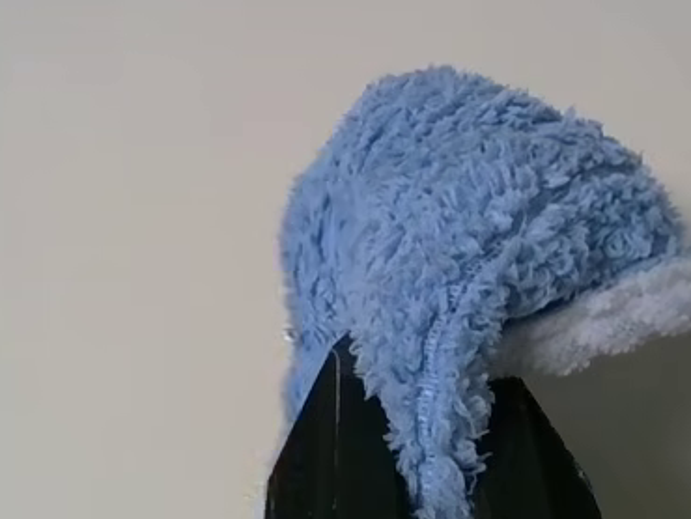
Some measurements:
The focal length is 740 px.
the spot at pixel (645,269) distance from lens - 9.6 centimeters
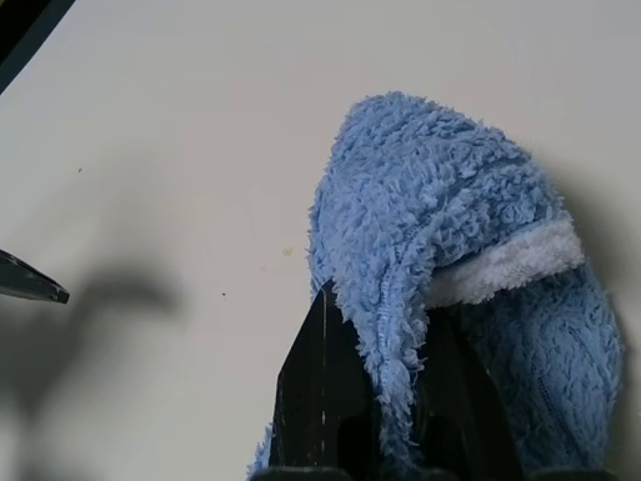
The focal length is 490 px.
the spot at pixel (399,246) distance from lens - 8.9 centimeters
